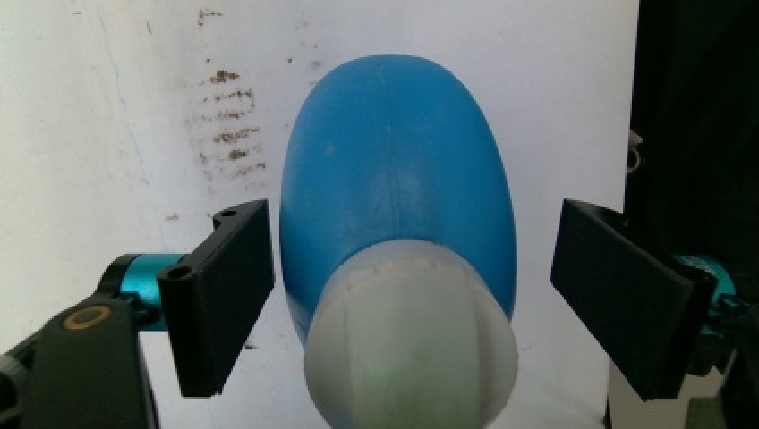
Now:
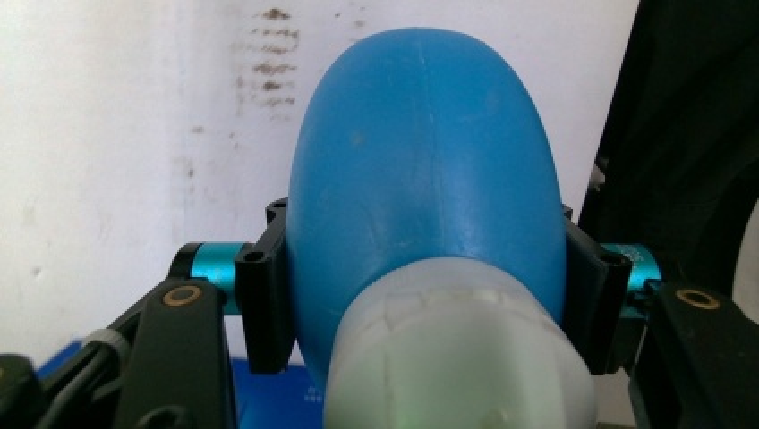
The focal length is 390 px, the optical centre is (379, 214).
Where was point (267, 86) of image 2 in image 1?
[233, 155]
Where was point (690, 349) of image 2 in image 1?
on the gripper
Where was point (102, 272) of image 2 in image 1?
hidden
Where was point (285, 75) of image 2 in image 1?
[249, 140]
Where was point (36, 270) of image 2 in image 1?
hidden
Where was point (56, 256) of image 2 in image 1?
hidden
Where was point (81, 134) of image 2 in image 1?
[58, 248]
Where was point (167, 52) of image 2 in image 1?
[121, 144]
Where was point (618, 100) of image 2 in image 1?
[641, 70]
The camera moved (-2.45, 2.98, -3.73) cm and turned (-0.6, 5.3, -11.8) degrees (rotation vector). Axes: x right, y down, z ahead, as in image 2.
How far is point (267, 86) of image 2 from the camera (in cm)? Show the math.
Same point in image 1: (233, 155)
Lens distortion: small
Without the rotation = (233, 155) rotated by (0.6, -5.3, 11.8) degrees = (207, 115)
Shift in x = 207 − 267 = -60 px
Pixels from centre = 207 − 379 = -172 px
Depth = (focal length × move right − pixels from centre × move ahead) / shift = (390 × (-2.45) − (-172) × (-3.73)) / (-60) = (-955.5 − 641.56) / (-60) = -1597.06 / (-60) = 26.6 cm
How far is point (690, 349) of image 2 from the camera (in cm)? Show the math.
Same point in image 1: it moves with the camera, so can't triangulate
Depth by eye ≈ 6.0 cm
